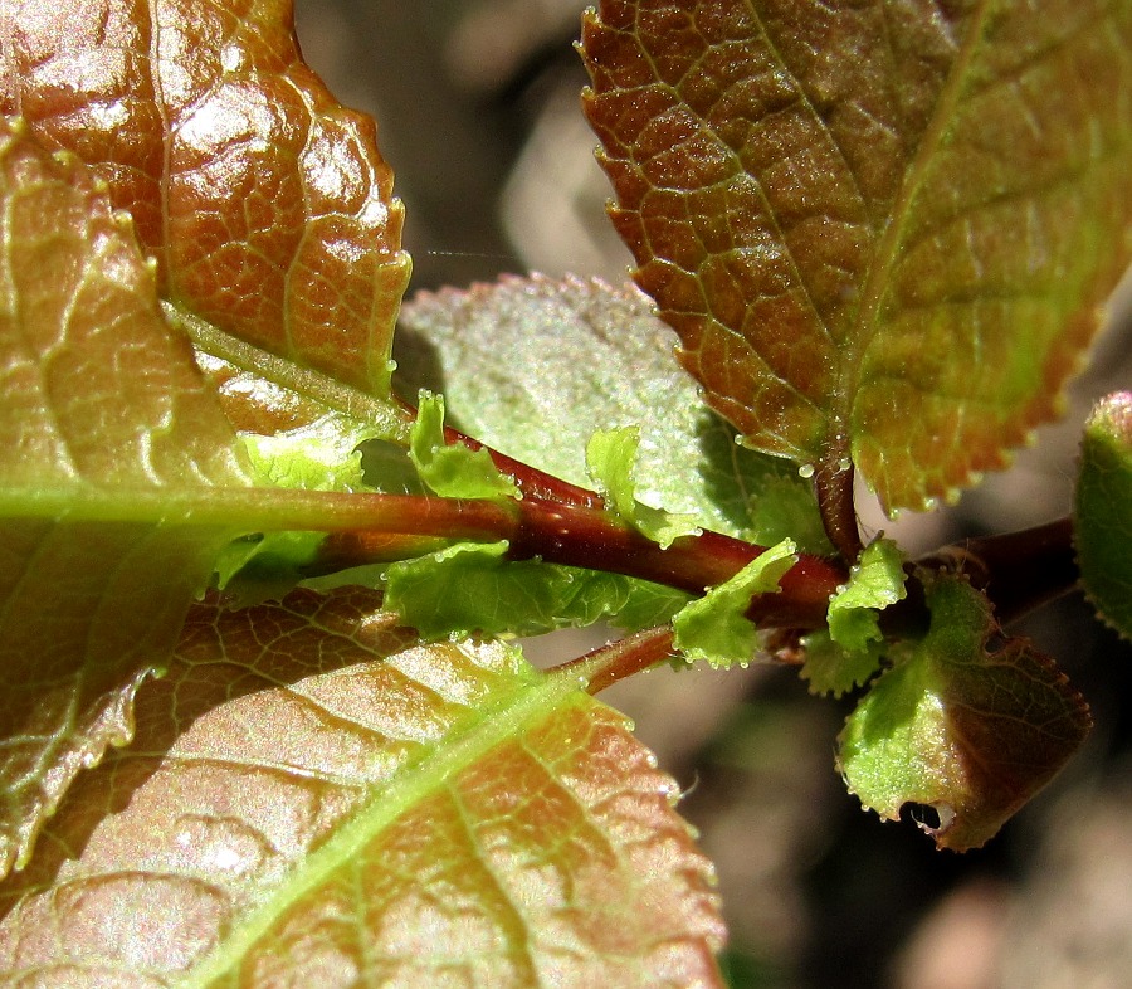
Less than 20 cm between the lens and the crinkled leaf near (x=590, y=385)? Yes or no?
yes
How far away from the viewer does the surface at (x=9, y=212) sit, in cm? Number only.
7.8
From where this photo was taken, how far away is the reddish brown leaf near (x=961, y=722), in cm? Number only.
8.6
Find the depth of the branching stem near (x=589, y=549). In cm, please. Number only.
8.5
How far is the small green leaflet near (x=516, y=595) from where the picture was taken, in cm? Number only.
8.6
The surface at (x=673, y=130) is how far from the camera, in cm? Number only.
8.3
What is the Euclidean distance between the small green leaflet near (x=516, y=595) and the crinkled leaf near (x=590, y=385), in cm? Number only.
2.6
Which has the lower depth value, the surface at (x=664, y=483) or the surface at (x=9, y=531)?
surface at (x=9, y=531)
